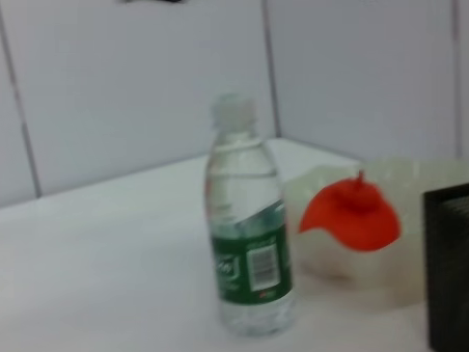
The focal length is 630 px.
From the camera, how far is the bottle @ 245,204?
(A) 95.7 cm (B) 205.3 cm (C) 44.6 cm
Answer: (C) 44.6 cm
Quick question, how long is the bottle @ 245,204?
(A) 29.6 cm (B) 49.0 cm (C) 17.9 cm
Answer: (C) 17.9 cm
Can I get the width of the bottle @ 245,204?
(A) 5.7 cm (B) 3.5 cm
Answer: (A) 5.7 cm
